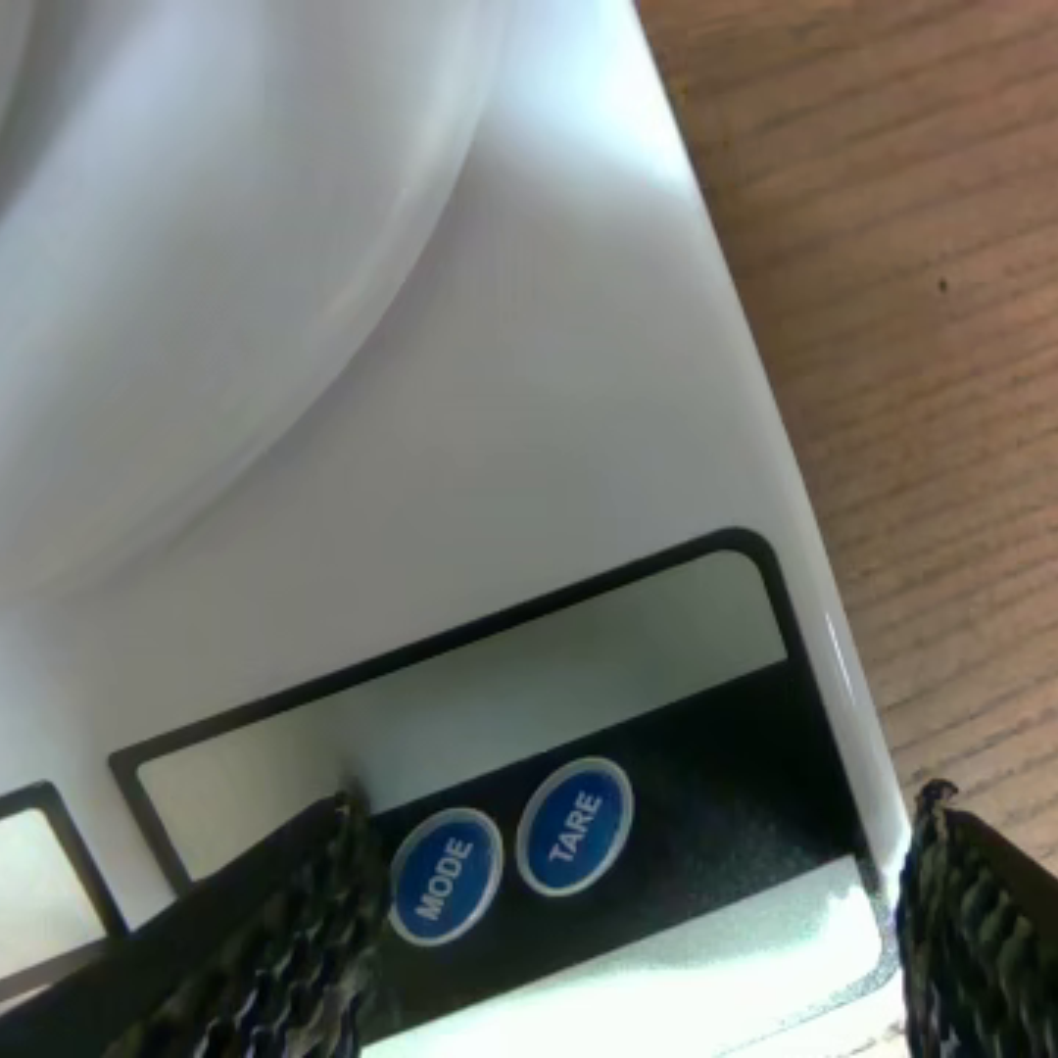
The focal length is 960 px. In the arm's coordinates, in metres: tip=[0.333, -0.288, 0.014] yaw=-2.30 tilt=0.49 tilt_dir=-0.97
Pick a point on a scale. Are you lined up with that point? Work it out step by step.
Scale: at (474, 606)
Going straight down, the gripper lands at: (635, 856)
Error right in the image ≈ -0.017 m
Error up in the image ≈ 0.026 m
Image right, in the arm's axes = (cos(yaw), sin(yaw)) = (cos(-2.30), sin(-2.30)) = (-0.666, -0.746)
Image up, in the arm's axes = (-sin(yaw), cos(yaw)) = (0.746, -0.666)
Move = error right × image right + error up × image up = -0.017 × (-0.666, -0.746) + 0.026 × (0.746, -0.666) = (0.031, -0.005) m
Goal = tip + move = (0.333, -0.288) + (0.031, -0.005) = (0.364, -0.293) m
Length of the move = √(0.031² + (-0.005)²) = 0.031 m
Lined up (within 0.02 m)? 0.031 ≥ 0.02, so no
